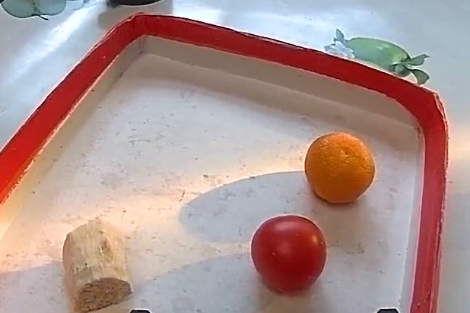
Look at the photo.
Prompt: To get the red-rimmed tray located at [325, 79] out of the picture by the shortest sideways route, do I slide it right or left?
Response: Right

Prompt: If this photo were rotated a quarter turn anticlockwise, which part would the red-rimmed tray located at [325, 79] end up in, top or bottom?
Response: Top

